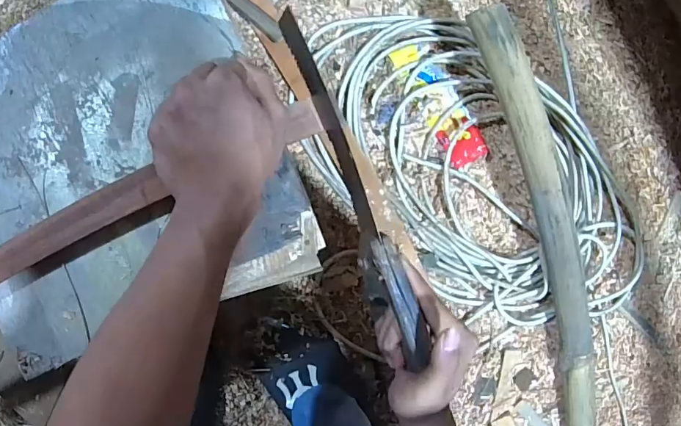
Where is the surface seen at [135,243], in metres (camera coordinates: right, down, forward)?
(-0.167, 0.021, 0.345)

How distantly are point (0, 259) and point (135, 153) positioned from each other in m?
0.151

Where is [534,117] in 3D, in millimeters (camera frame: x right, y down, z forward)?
(211, -110, 454)

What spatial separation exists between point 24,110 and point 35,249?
127mm

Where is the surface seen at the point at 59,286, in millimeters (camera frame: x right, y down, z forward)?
(-243, 56, 335)

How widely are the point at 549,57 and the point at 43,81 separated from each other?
0.598 metres

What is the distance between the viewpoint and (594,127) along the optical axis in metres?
0.550

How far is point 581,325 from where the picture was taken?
0.501 meters

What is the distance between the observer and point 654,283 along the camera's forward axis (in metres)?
0.545

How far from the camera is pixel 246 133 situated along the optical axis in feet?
0.974

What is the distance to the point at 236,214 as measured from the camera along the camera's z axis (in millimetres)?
292

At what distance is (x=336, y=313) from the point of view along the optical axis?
53.7 cm

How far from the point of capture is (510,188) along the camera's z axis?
1.893 ft

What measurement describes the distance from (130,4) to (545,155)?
0.437 meters

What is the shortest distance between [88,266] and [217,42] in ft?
0.718

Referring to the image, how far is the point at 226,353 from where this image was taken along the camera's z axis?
0.559 metres

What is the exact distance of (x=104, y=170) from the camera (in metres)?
0.340
